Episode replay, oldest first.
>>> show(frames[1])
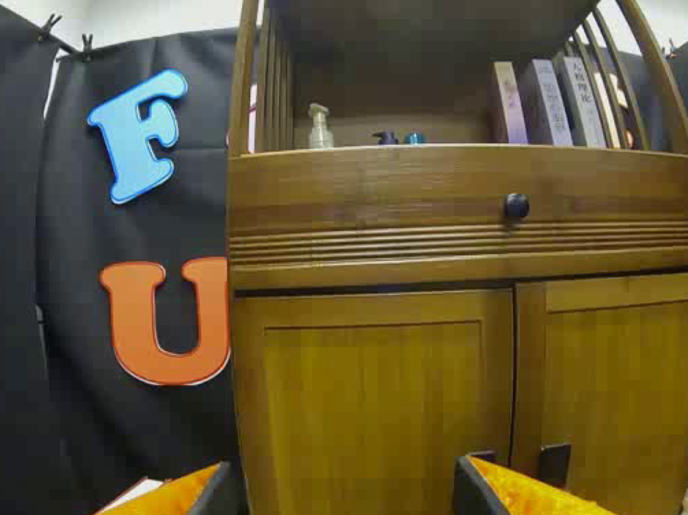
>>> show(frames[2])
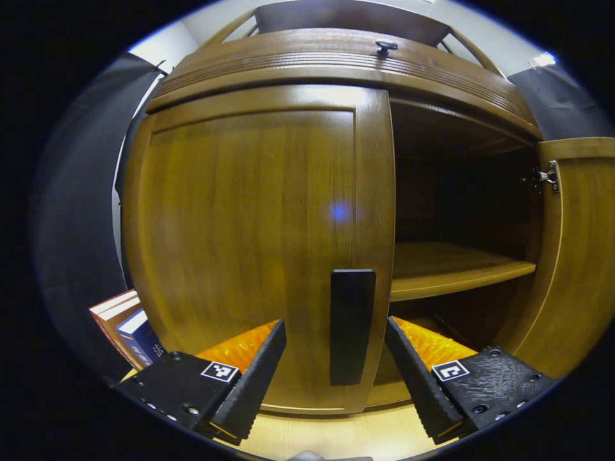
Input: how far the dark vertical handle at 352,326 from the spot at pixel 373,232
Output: 8.8 centimeters.
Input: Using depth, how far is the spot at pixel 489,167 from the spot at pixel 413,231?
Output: 26.7 centimeters.
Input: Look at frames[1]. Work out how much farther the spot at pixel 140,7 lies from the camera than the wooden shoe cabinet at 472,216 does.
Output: 85.1 centimeters.
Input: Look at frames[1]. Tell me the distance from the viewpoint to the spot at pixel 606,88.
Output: 56.7 centimeters.
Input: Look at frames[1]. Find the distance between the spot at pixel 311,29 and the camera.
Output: 67.4 centimeters.
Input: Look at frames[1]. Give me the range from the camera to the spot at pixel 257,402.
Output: 39.5 centimeters.
